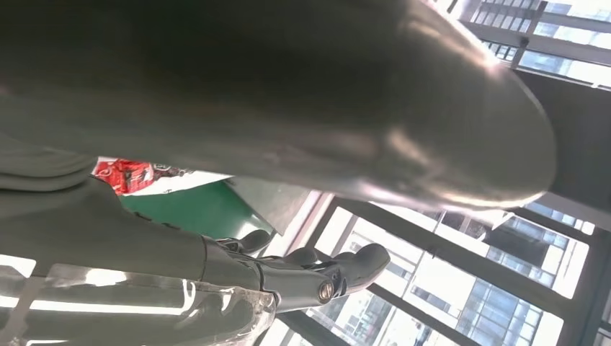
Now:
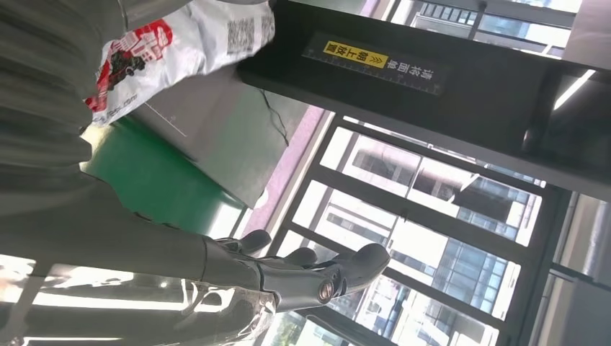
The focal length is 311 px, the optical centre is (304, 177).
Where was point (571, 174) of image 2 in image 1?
out of view
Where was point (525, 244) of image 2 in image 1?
[568, 295]
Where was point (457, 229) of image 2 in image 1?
[486, 270]
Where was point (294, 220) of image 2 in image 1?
[316, 246]
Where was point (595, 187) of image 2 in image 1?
out of view
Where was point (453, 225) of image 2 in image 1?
[482, 265]
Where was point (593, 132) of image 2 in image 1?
out of view
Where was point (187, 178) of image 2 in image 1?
[222, 201]
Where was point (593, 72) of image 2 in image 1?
out of view
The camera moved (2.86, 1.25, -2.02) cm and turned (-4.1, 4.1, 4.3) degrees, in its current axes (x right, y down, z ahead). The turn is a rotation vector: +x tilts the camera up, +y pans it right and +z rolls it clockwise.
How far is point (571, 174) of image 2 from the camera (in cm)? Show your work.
Match in image 1: out of view, so can't triangulate
Depth by eye ≈ 32.0 cm
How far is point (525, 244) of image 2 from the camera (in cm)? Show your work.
Match in image 1: (568, 295)
Lens distortion: small
With the camera's turn undone = (568, 295) rotated by (4.1, -4.1, -4.3) degrees = (533, 247)
Disparity in x = 533 − 525 = 8 px, too small to triangulate
Depth by eye ≈ 250.8 cm
